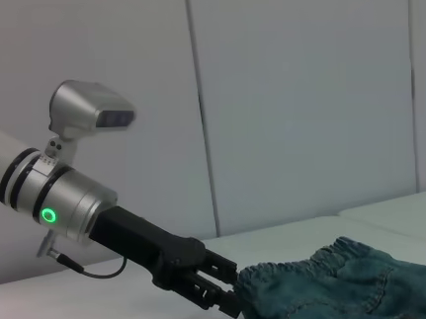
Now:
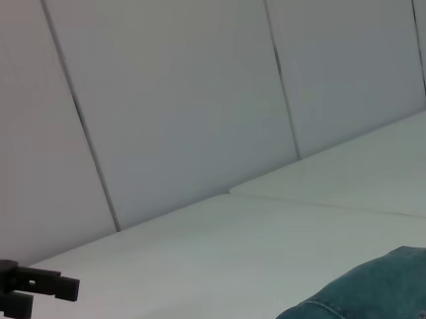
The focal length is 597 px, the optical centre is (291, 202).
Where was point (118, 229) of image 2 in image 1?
[219, 234]
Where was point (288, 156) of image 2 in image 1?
[405, 187]
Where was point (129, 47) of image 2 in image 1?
[261, 52]
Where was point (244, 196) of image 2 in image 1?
[353, 222]
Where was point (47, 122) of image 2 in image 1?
[169, 117]
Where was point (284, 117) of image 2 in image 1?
[408, 145]
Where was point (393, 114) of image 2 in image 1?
out of view
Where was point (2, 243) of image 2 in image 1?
hidden
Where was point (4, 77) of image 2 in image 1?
[135, 65]
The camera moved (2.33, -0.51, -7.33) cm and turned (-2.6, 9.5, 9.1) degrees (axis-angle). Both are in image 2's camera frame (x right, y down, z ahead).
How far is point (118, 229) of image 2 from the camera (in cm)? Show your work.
In image 1: (219, 234)
Lens distortion: small
Corrected for the turn = (219, 234) rotated by (2.6, -9.5, -9.1) degrees = (120, 227)
Disparity in x = 120 - 118 = 2 px, too small to triangulate
Depth by eye ≈ 104.9 cm
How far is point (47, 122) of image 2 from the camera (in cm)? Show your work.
In image 1: (169, 117)
Lens distortion: small
Corrected for the turn = (169, 117) rotated by (2.6, -9.5, -9.1) degrees = (45, 114)
Disparity in y = 114 - 122 = -8 px, too small to triangulate
Depth by eye ≈ 95.1 cm
